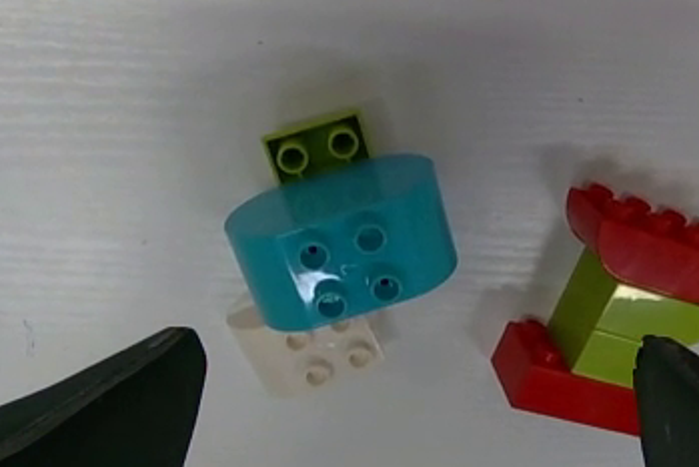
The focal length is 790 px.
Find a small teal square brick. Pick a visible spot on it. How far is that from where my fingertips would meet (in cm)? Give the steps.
Where the fingertips would meet: at (408, 350), depth ≈ 14.9 cm
Small teal square brick: at (349, 243), depth ≈ 21.5 cm
Forward = object depth - fingertip depth = 21.5 - 14.9 = 6.6 cm
Right of the fingertips ≈ -1.9 cm
Down from the fingertips ≈ -2.2 cm
Straight-line distance = sqrt(forward^2 + right^2 + down^2) = sqrt(6.6^2 + (-1.9)^2 + (-2.2)^2) = 7.2 cm
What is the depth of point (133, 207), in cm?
25.8
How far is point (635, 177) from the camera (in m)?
0.29
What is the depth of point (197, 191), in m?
0.26
